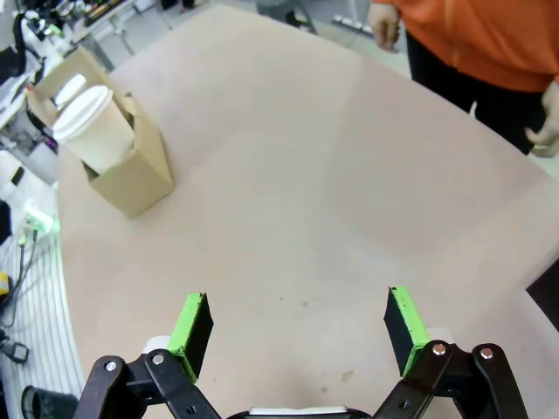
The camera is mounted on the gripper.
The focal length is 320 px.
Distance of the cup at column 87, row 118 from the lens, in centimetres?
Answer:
About 29.8 cm
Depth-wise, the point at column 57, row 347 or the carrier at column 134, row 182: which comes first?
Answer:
The carrier at column 134, row 182
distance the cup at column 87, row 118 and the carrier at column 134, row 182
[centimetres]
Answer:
About 11.3 cm
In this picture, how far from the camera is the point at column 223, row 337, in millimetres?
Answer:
About 303 mm
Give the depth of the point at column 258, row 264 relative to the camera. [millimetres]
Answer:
About 334 mm
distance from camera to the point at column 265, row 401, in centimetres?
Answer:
About 25.8 cm
